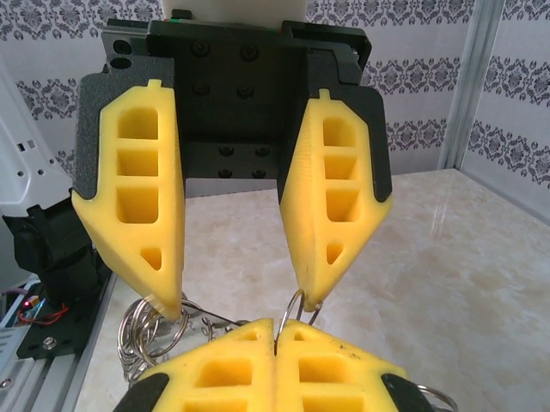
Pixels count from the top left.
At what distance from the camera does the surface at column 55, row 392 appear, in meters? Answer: 0.340 meters.
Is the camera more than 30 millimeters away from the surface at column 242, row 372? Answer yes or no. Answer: Yes.
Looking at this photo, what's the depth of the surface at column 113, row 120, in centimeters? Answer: 9.2 centimeters.
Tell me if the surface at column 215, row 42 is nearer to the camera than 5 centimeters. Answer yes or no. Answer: No.
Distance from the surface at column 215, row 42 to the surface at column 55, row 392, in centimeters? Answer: 39.1 centimeters.
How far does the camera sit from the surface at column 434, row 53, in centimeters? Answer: 70.7 centimeters.
